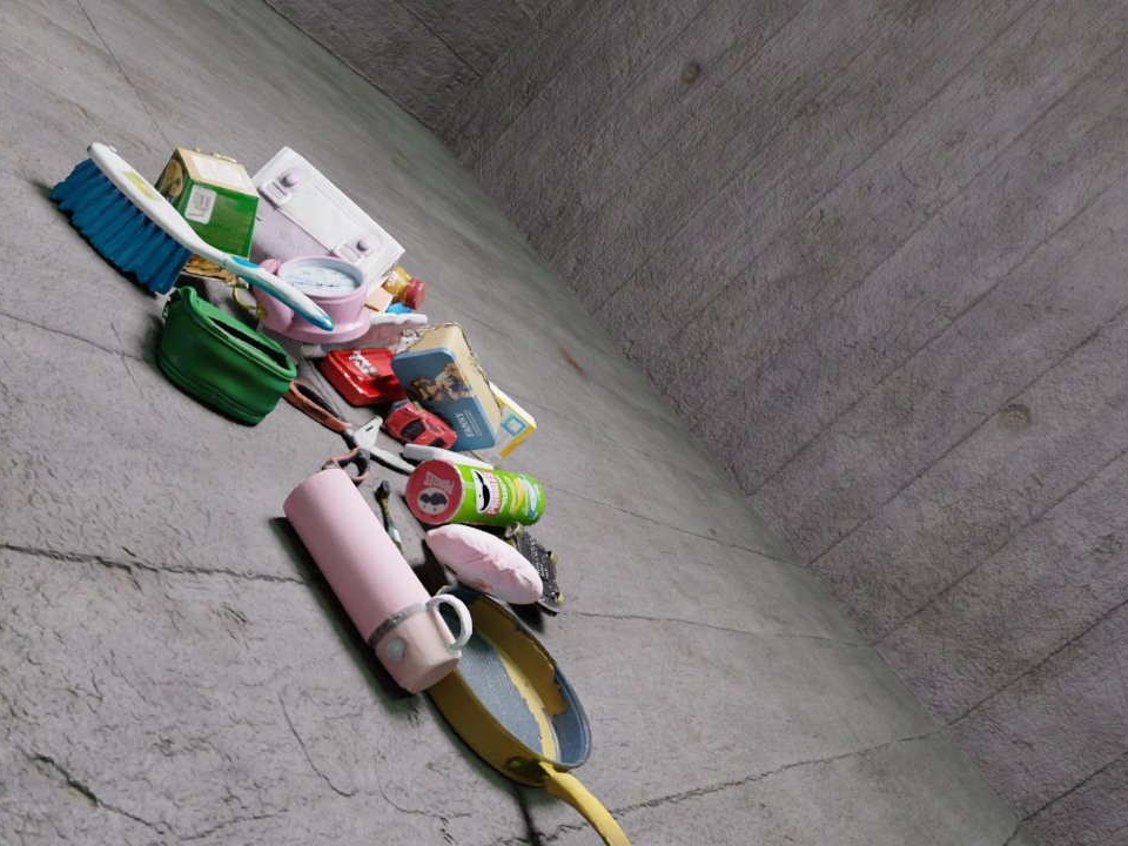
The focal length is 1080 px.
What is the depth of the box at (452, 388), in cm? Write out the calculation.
Edges: (423, 329), (487, 449)
Actual size across the line of sight ≈ 16.9 cm
Apparent size = √((487 − 423)² + (449 − 329)²) = 136 px
Distance from the camera = focal length × actual size / apparent size = 1080 × 16.9 / 136 = 134.2 cm
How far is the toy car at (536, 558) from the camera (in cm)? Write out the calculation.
Edges: (516, 523), (559, 613)
Actual size across the line of sight ≈ 11.5 cm
Apparent size = √((559 − 516)² + (613 − 523)²) = 100 px
Distance from the camera = focal length × actual size / apparent size = 1080 × 11.5 / 100 = 124.2 cm
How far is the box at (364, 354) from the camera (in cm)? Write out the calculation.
Edges: (322, 374), (428, 318)
Actual size across the line of sight ≈ 14.9 cm
Apparent size = √((428 − 322)² + (374 − 318)²) = 120 px
Distance from the camera = focal length × actual size / apparent size = 1080 × 14.9 / 120 = 134.1 cm
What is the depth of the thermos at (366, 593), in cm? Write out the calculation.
Edges: (302, 481), (451, 672)
Actual size across the line of sight ≈ 20.4 cm
Apparent size = √((451 − 302)² + (672 − 481)²) = 242 px
Distance from the camera = focal length × actual size / apparent size = 1080 × 20.4 / 242 = 91.0 cm
